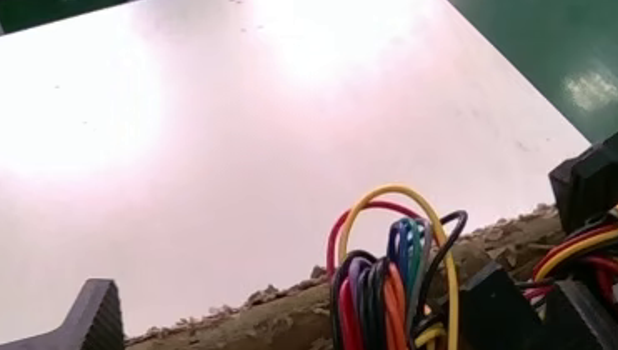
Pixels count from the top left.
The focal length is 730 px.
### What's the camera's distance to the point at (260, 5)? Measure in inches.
34.1 inches.

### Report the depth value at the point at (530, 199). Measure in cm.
59.1 centimetres.

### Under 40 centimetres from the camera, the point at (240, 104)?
No.

